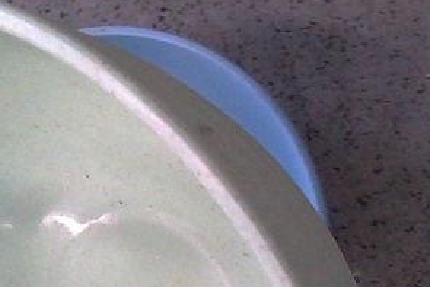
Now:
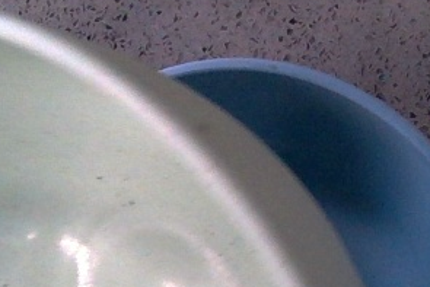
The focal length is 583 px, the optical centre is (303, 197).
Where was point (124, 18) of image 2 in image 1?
hidden
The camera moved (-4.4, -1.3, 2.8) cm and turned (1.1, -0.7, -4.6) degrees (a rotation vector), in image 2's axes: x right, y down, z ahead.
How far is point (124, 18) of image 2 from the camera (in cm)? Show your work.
In image 1: hidden, so can't triangulate
Depth by eye ≈ 21.8 cm
